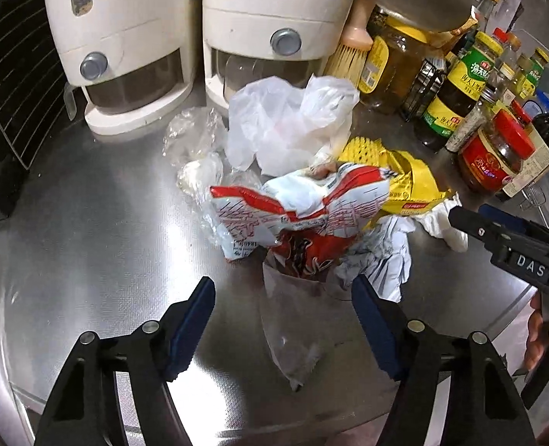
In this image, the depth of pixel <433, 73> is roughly 21 centimetres.
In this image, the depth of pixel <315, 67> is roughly 23 centimetres.
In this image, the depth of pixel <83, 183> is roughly 18 centimetres.
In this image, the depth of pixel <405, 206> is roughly 18 centimetres.
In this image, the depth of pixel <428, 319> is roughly 16 centimetres.
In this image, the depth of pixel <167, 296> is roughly 15 centimetres.
